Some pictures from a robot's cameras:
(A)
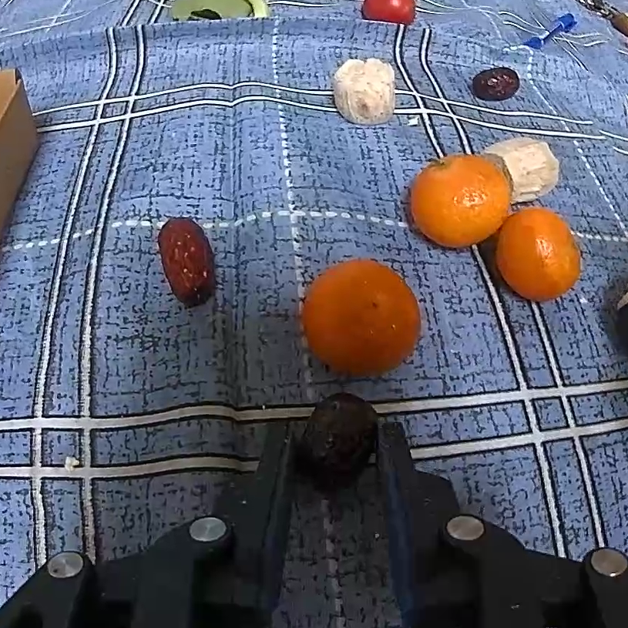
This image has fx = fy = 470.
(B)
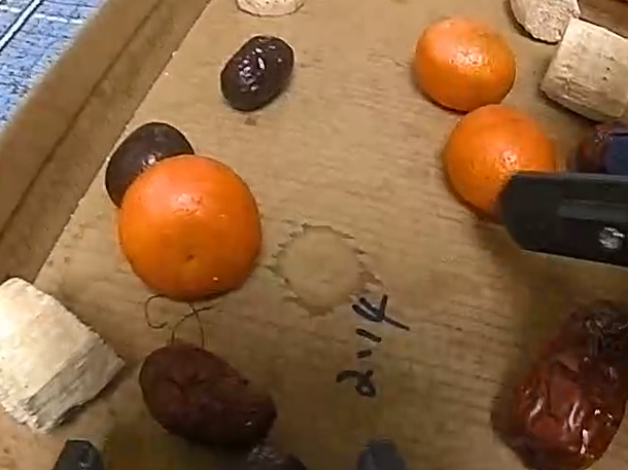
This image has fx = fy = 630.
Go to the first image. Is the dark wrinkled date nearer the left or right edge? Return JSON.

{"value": "left"}

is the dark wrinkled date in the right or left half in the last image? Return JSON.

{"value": "right"}

